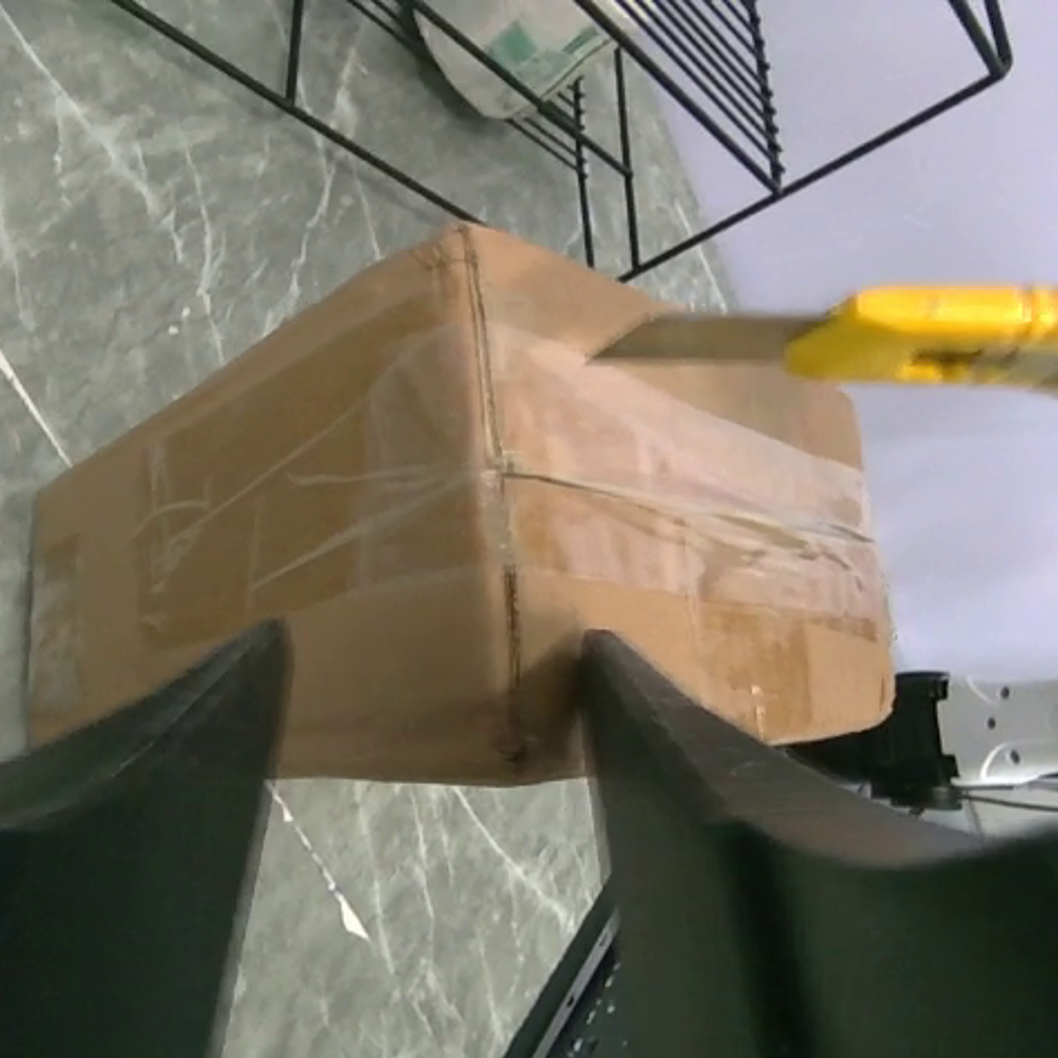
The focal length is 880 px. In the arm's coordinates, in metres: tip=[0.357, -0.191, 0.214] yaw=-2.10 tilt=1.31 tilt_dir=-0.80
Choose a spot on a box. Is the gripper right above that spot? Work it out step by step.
Box: at (416, 478)
Where the gripper would land: (431, 645)
Gap right in the image ≈ -0.008 m
Gap up in the image ≈ 0.026 m
Image right, in the arm's axes = (cos(yaw), sin(yaw)) = (cos(-2.10), sin(-2.10)) = (-0.505, -0.863)
Image up, in the arm's axes = (-sin(yaw), cos(yaw)) = (0.863, -0.505)
Move = gap right × image right + gap up × image up = -0.008 × (-0.505, -0.863) + 0.026 × (0.863, -0.505) = (0.026, -0.006) m
New position = tip + move = (0.357, -0.191) + (0.026, -0.006) = (0.383, -0.197) m
Length of the move = √(0.026² + (-0.006)²) = 0.027 m
Lined up (within 0.02 m)? 0.027 ≥ 0.02, so no
